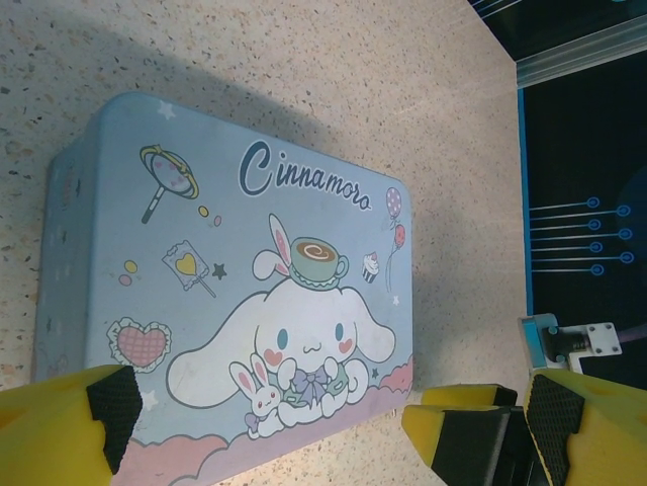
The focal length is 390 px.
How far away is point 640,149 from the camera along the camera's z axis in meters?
0.606

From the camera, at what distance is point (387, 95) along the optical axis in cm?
37.0

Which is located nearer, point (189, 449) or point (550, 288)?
point (189, 449)

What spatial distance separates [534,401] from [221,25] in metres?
0.250

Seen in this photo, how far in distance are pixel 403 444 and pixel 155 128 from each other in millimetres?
336

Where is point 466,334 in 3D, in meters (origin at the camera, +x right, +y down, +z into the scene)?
(0.168, 0.108, 0.460)

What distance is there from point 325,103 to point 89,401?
0.269m

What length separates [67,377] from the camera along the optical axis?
8.1 cm

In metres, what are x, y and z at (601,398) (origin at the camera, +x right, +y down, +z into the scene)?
(0.052, 0.029, 0.073)

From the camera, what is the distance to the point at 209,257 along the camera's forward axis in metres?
0.137

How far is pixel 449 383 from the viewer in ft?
1.376

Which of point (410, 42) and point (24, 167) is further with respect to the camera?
point (410, 42)

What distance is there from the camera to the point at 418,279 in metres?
0.385

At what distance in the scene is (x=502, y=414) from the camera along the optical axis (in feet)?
0.755

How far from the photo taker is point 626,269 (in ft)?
1.979

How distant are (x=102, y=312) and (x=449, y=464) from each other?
220mm

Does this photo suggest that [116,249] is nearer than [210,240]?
Yes
